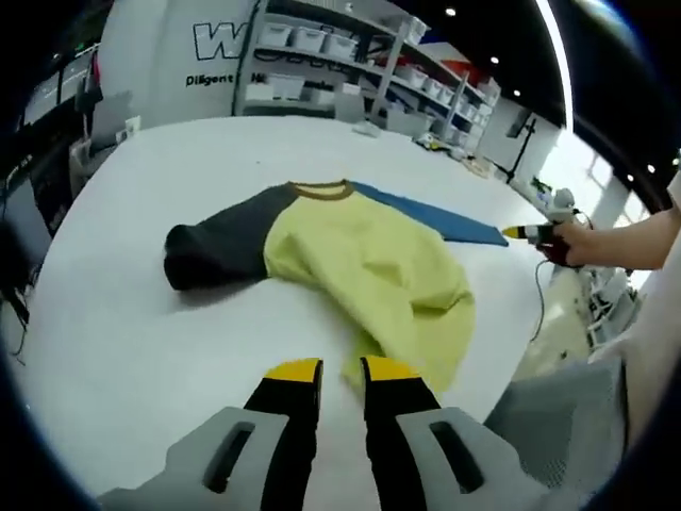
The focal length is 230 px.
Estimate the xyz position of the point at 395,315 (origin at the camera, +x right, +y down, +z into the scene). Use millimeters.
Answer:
(51, 61, 219)

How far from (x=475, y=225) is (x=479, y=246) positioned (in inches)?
3.97

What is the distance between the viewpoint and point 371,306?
0.21 m

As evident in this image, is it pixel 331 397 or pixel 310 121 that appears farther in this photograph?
pixel 310 121

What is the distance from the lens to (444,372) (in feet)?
0.67

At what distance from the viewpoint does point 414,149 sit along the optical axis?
1.04 metres

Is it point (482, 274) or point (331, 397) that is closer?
point (331, 397)

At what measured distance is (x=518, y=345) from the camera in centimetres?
25.4

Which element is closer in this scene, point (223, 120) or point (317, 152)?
point (317, 152)

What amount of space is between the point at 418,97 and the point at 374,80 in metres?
1.01

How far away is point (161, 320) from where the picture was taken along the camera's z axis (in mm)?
161

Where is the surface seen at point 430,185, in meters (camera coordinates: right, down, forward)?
(0.262, -0.212, 0.636)

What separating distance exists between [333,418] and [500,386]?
0.21 m

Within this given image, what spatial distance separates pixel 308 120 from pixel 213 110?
69.23 inches

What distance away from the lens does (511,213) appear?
78.3cm

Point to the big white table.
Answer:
[128,351]

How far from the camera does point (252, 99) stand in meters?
1.52

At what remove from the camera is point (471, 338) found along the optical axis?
249 millimetres
